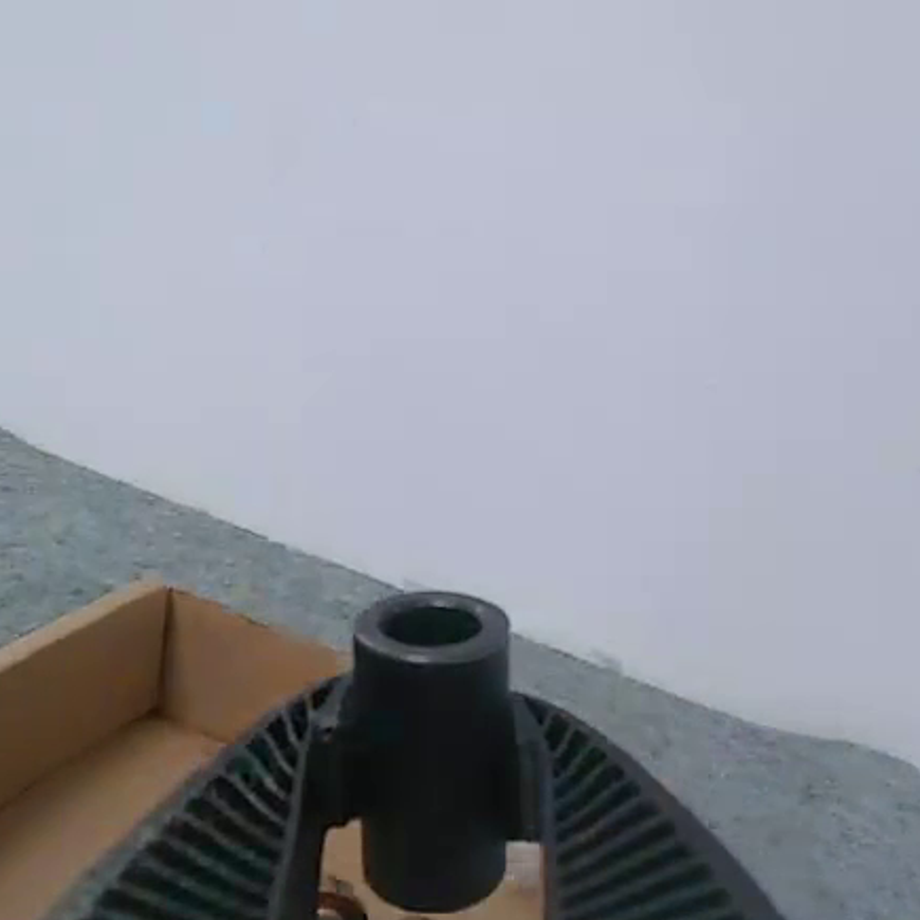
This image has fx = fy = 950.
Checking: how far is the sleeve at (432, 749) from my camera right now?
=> Approximately 11.1cm
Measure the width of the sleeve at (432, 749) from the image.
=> Approximately 2.1cm
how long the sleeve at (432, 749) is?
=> Approximately 3.9cm
